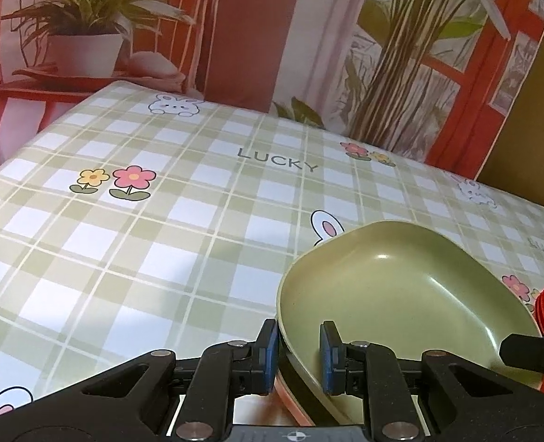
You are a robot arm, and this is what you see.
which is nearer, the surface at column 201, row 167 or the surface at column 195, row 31 The surface at column 201, row 167
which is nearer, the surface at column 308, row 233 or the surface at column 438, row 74 The surface at column 308, row 233
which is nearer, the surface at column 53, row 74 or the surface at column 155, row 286 The surface at column 155, row 286
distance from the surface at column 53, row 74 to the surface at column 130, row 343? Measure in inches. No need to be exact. Approx. 22 inches
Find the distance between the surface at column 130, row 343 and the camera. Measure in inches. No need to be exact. Approx. 7 inches
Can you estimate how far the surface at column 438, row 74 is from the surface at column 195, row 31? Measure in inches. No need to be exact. Approx. 15 inches
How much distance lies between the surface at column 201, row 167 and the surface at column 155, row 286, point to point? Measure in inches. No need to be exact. Approx. 6 inches
